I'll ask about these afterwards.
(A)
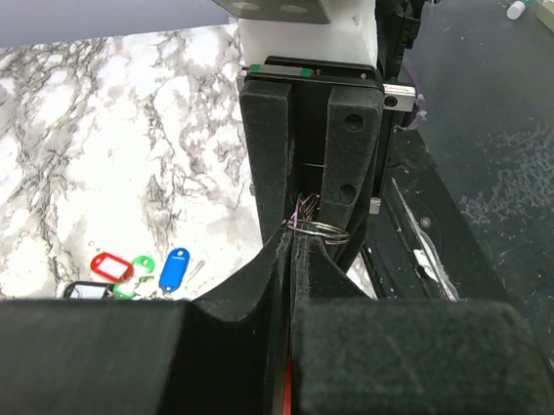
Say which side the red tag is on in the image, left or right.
Left
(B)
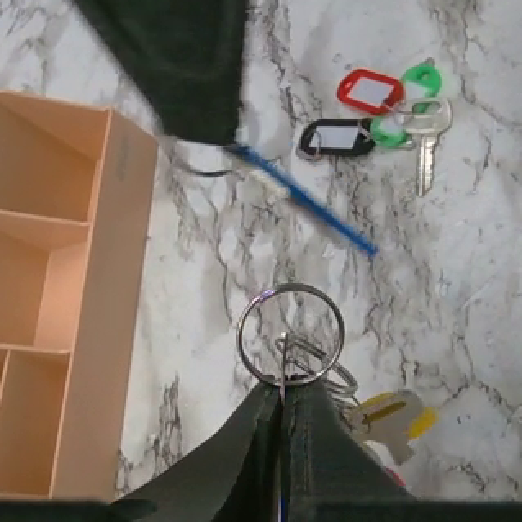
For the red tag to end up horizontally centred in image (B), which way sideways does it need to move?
Left
